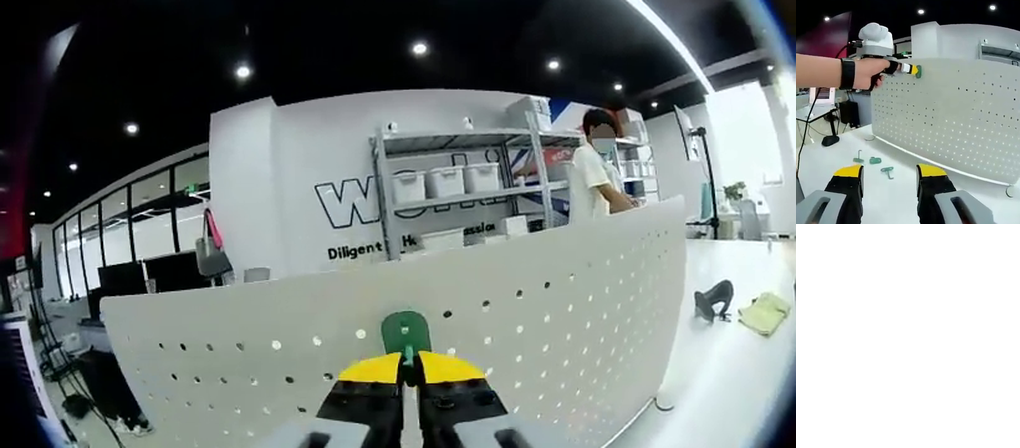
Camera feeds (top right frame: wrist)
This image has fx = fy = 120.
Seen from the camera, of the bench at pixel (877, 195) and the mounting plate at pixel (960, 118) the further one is the mounting plate.
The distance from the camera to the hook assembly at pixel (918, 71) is 36.0 cm.
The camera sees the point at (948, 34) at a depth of 224.8 cm.
